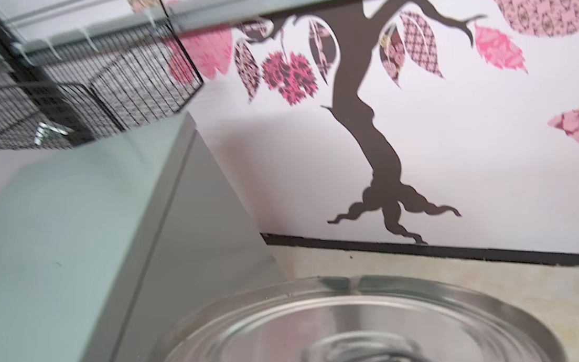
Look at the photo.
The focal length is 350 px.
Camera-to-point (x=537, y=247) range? 51.6 cm
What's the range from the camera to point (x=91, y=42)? 60.7 cm
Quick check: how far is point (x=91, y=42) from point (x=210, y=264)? 41.4 cm
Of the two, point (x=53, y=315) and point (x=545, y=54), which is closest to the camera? point (x=53, y=315)
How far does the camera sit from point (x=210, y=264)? 36.8 cm
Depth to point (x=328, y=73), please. 50.9 cm
